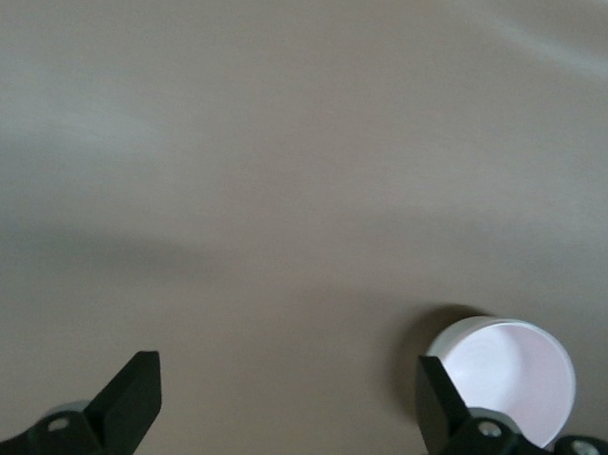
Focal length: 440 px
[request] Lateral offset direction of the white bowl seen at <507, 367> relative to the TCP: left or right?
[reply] right
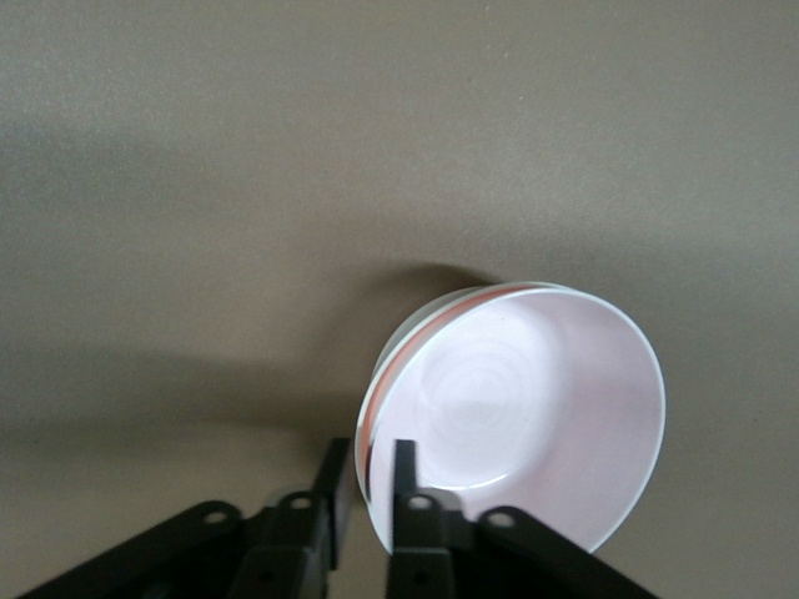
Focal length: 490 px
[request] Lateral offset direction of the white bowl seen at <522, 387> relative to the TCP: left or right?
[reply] right
